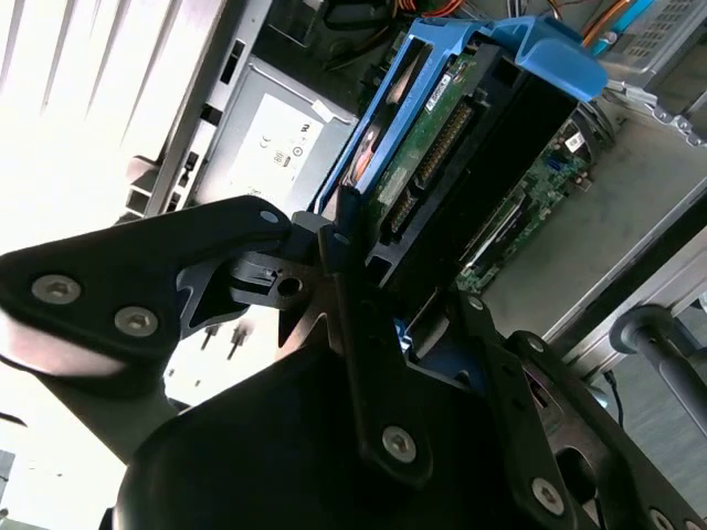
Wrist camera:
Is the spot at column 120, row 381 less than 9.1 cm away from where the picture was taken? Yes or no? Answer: yes
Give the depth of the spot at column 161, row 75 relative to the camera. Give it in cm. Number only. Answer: 42.4
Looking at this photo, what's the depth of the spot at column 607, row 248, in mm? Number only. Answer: 385
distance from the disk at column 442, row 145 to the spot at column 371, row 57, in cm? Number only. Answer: 33.3
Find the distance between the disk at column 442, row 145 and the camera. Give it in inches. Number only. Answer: 4.5
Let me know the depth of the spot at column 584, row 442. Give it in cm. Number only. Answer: 9.7
